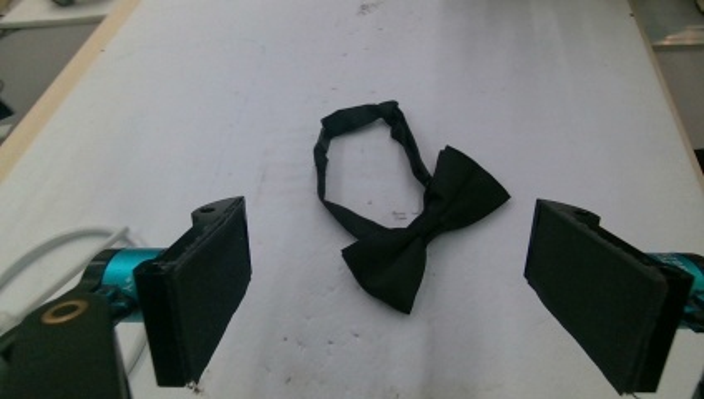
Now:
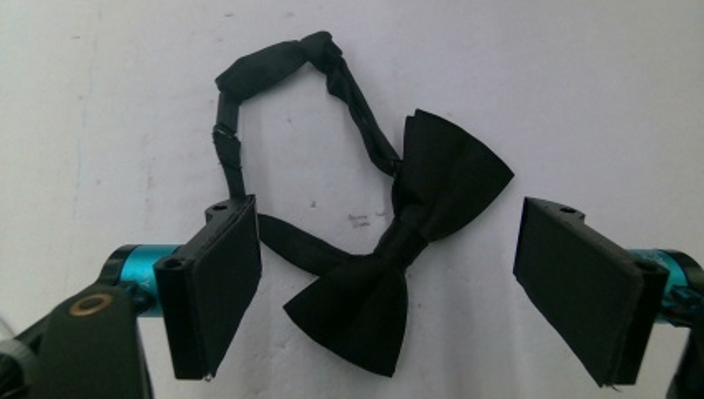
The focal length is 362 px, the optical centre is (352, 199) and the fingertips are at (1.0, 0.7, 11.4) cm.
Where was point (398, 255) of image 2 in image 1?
[422, 230]
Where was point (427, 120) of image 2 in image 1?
[453, 153]
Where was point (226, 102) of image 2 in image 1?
[324, 134]
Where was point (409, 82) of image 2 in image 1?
[446, 136]
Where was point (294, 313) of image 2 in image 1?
[347, 256]
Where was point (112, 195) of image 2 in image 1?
[237, 182]
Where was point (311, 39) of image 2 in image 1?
[385, 104]
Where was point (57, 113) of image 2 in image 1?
[213, 133]
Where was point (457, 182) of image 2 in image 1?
[468, 191]
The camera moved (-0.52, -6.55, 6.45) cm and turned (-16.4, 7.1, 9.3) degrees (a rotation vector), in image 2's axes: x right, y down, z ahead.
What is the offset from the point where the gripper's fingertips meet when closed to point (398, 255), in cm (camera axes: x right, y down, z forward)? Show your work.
In image 1: (422, 230)
Lens distortion: small
With the camera's turn undone = (422, 230) rotated by (16.4, -7.1, -9.3) degrees = (373, 118)
Disparity in y = 118 − 255 = -137 px
Pixels from centre = 118 − 199 = -81 px
Depth = (focal length × move down − pixels from centre × move ahead) ÷ disparity = (362 × (-6.55) − (-81) × 6.45) ÷ (-137) = (-2371.1 − (-522.45)) ÷ (-137) = -1848.65 ÷ (-137) = 13.5 cm
Right of the camera = (x − centre x) × depth ÷ focal length = (398 − 352) × 13.5 ÷ 362 = 1.7 cm
Down from the camera = (y − centre y) × depth ÷ focal length = (255 − 199) × 13.5 ÷ 362 = 2.1 cm
Offset = (right, down, depth) − fingertips = (1.7, 2.1, 13.5) − (1.0, 0.7, 11.4) = (0.7, 1.4, 2.1) cm
Between the fingers? no
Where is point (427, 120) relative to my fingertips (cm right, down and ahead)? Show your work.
In image 1: (453, 153)
Lens distortion: small
With the camera's turn undone = (453, 153) rotated by (16.4, -7.1, -9.3) degrees = (395, 30)
Disparity in y = 30 − 120 = -90 px
Pixels from centre = 30 − 199 = -169 px
Depth = (focal length × move down − pixels from centre × move ahead) ÷ disparity = (362 × (-6.55) − (-169) × 6.45) ÷ (-90) = (-2371.1 − (-1090.05)) ÷ (-90) = -1281.05 ÷ (-90) = 14.2 cm
Right of the camera = (x − centre x) × depth ÷ focal length = (427 − 352) × 14.2 ÷ 362 = 2.9 cm
Down from the camera = (y − centre y) × depth ÷ focal length = (120 − 199) × 14.2 ÷ 362 = -3.1 cm
Offset = (right, down, depth) − fingertips = (2.9, -3.1, 14.2) − (1.0, 0.7, 11.4) = (1.9, -3.8, 2.8) cm
Between the fingers? no
